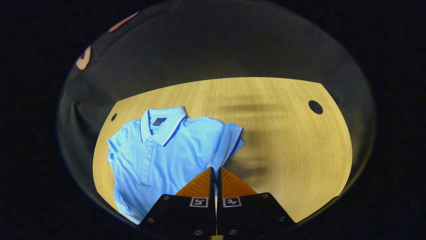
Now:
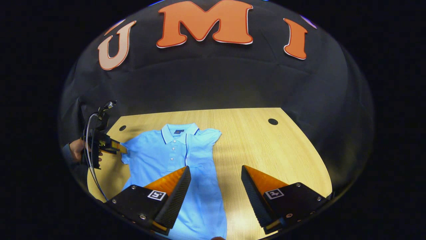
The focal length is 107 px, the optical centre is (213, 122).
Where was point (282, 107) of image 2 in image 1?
[323, 83]
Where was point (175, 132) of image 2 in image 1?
[155, 122]
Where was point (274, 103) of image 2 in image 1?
[313, 75]
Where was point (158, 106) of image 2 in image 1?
[142, 84]
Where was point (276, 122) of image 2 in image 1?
[320, 110]
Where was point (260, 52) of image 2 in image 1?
out of view
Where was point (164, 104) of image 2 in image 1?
[147, 81]
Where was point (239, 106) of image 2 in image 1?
[261, 73]
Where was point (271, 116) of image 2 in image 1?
[312, 97]
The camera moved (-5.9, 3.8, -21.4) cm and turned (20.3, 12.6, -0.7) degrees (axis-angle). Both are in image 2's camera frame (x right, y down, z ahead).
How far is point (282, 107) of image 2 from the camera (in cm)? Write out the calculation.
Match in image 1: (323, 83)
Lens distortion: too large to triangulate
Depth ~ 55.7 cm
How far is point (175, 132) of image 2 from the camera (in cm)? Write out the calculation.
Match in image 1: (155, 122)
Lens distortion: too large to triangulate
Depth ~ 43.2 cm
